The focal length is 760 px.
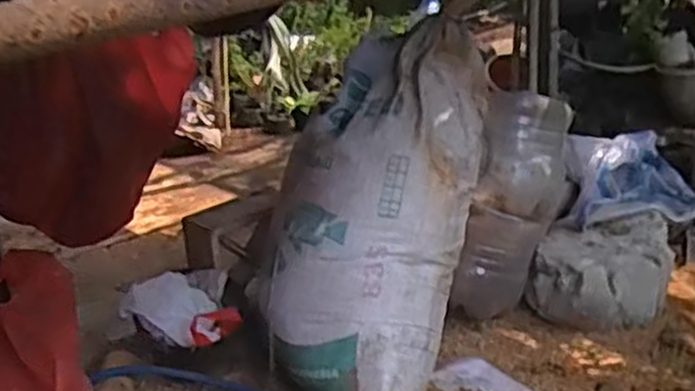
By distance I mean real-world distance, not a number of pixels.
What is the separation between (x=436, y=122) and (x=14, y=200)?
71.1cm

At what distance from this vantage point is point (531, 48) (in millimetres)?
2062

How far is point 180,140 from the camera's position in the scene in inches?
104.19

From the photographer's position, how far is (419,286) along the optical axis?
1.338 meters

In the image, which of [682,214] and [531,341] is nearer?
[531,341]

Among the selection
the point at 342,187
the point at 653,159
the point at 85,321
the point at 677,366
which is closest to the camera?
the point at 342,187

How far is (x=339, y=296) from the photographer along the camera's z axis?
51.49 inches

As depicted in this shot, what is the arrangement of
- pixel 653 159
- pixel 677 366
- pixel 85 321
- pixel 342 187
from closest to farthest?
pixel 342 187 < pixel 677 366 < pixel 85 321 < pixel 653 159

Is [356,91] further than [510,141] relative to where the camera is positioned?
No

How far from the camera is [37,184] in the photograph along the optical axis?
1.185 metres

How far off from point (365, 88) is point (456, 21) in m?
0.191

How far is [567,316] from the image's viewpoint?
5.135ft

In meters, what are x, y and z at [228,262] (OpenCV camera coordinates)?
(-0.247, 0.138, 1.566)

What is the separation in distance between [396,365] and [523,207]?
0.411 meters

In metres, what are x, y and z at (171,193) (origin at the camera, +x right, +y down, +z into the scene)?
(-0.552, -0.005, 2.368)

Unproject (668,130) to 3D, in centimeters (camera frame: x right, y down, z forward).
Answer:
(98.7, -19.9, 246.4)

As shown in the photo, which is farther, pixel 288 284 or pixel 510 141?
pixel 510 141

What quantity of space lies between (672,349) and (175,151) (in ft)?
5.774

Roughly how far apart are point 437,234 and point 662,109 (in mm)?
1432

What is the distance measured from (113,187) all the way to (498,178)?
737 millimetres

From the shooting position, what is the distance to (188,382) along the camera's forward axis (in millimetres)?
1503

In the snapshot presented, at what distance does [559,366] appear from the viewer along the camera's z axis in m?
1.470

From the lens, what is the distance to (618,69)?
8.484 feet
